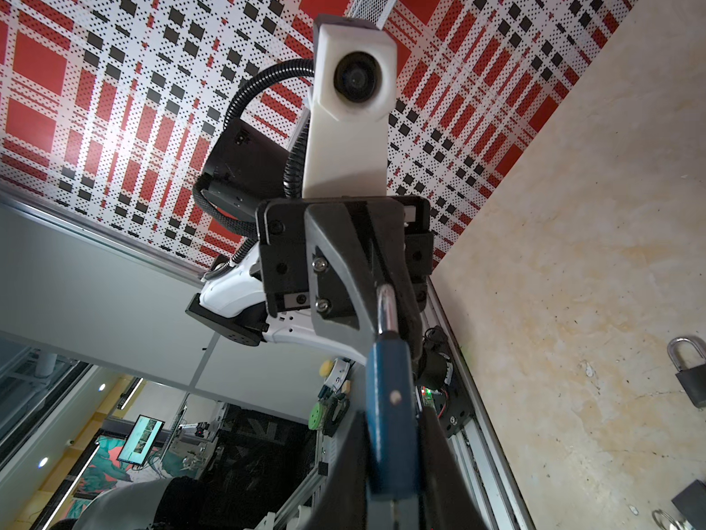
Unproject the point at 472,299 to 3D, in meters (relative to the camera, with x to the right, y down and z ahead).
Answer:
(0.240, 0.064, 0.577)

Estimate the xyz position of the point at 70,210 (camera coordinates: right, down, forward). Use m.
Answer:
(-0.606, -0.113, 0.735)

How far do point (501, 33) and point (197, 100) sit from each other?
62.1cm

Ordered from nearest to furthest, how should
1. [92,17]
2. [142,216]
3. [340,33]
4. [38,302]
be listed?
[340,33] → [92,17] → [142,216] → [38,302]

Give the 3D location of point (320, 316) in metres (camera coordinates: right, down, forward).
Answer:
(-0.015, 0.025, 0.160)

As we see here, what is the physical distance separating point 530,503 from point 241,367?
0.849m

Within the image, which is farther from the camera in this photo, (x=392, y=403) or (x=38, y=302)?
(x=38, y=302)

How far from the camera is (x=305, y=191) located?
17.4cm

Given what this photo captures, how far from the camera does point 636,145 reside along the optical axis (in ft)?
1.270

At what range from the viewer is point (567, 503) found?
1.014 ft

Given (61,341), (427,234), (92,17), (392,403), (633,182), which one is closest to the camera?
(392,403)

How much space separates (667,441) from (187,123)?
852 millimetres

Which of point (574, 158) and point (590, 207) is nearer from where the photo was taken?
point (590, 207)

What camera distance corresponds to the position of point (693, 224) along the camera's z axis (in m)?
0.292

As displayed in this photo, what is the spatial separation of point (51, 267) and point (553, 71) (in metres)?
1.211

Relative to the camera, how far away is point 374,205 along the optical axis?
0.515 ft

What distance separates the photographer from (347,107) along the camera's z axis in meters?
0.136

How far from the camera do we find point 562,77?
603 mm

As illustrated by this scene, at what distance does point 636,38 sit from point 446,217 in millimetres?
462

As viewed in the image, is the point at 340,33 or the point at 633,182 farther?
the point at 633,182

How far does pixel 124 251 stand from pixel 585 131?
98.7cm

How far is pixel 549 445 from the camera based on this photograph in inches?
13.64

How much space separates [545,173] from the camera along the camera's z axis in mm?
530
